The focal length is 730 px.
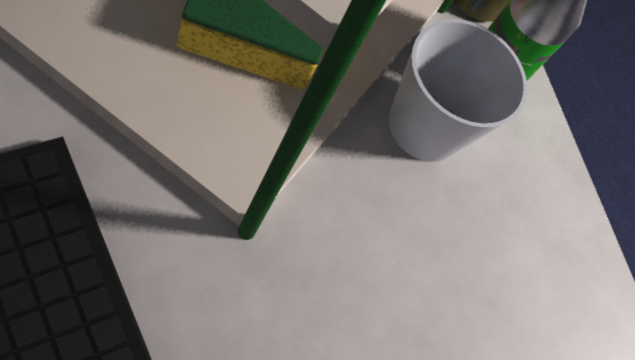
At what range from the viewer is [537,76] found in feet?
2.08

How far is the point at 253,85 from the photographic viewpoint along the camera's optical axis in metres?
0.53

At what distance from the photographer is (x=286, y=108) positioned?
1.739 ft

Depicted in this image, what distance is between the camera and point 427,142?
0.53 m

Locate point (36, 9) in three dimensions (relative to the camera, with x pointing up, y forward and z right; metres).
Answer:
(0.116, 0.508, -0.190)

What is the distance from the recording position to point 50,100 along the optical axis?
1.642 feet

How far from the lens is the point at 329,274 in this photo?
1.646 ft

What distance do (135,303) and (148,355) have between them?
0.04 meters

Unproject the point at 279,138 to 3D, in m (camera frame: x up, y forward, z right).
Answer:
(0.029, 0.518, -0.026)

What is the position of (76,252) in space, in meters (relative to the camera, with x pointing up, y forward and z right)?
(-0.043, 0.445, -0.143)

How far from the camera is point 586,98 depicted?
5.818ft

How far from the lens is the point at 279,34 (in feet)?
1.66

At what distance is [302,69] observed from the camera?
1.693ft

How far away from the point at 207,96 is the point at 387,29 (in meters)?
0.16
